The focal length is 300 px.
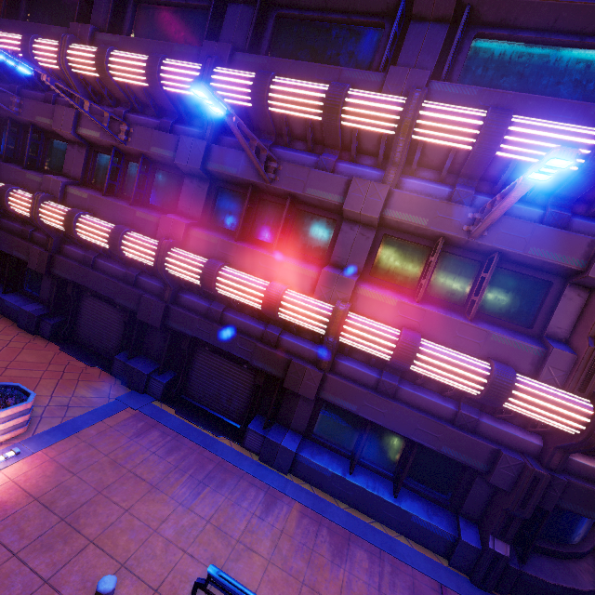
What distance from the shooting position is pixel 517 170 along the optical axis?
607 centimetres

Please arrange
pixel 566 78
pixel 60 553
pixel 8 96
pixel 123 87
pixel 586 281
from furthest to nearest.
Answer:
pixel 8 96 → pixel 123 87 → pixel 566 78 → pixel 586 281 → pixel 60 553

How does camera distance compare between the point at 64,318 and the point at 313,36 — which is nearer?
the point at 313,36

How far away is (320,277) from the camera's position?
7289 millimetres

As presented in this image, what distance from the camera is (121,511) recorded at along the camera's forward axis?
567cm

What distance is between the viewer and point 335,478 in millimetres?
7613

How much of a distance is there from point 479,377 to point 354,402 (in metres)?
2.80

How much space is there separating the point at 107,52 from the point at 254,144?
5836 mm

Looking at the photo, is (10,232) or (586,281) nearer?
(586,281)

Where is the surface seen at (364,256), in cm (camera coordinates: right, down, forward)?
(169, -104, 748)

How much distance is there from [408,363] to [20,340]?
40.0 feet

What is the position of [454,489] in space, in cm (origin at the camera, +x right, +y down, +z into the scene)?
(392, 481, 745)

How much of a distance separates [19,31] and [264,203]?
34.8ft

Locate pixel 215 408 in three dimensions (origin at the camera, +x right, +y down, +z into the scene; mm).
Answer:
(-2558, 3454, 9250)

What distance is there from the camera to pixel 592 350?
5.64m

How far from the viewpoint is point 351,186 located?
6.94 metres

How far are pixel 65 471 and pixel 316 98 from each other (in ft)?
31.4

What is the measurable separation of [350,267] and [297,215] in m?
2.13

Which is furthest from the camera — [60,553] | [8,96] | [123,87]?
[8,96]

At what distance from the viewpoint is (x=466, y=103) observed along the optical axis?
628 cm

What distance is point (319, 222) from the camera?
8.07m

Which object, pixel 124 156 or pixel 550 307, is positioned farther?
pixel 124 156

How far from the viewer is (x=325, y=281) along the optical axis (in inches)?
286
